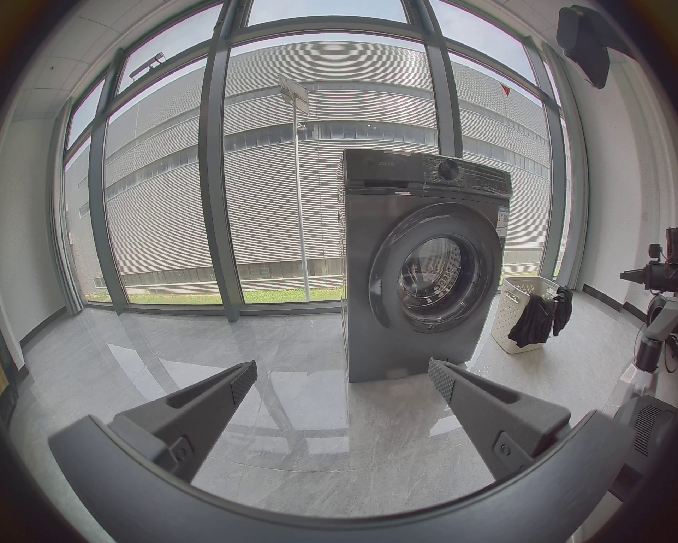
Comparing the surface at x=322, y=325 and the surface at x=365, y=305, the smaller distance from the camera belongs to the surface at x=365, y=305.
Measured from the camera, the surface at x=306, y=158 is 0.983 m away.
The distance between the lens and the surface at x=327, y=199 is 1.075 m.
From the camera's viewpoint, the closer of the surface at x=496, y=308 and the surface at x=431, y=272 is the surface at x=431, y=272.
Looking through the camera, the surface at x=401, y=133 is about 0.946 m away.
